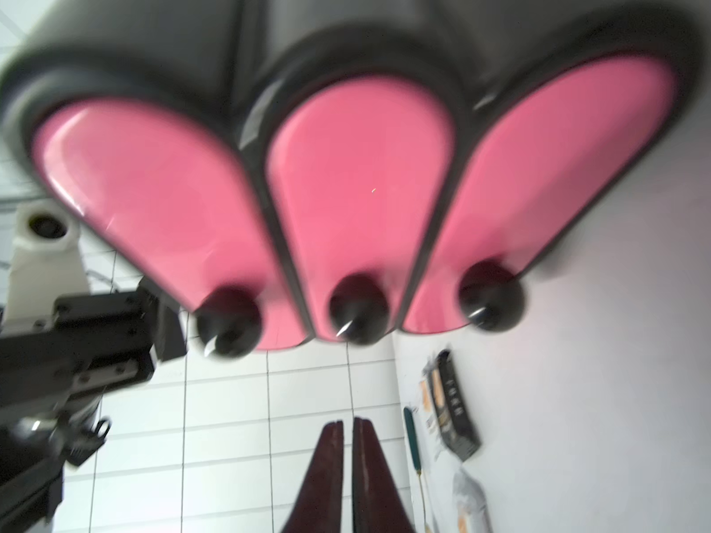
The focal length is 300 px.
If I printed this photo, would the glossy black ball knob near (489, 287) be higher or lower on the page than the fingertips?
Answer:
higher
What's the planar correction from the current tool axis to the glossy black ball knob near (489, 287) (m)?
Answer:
right by 0.053 m / up by 0.030 m
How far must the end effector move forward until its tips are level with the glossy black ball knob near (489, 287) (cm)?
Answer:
3.7 cm
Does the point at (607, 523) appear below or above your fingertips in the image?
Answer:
below
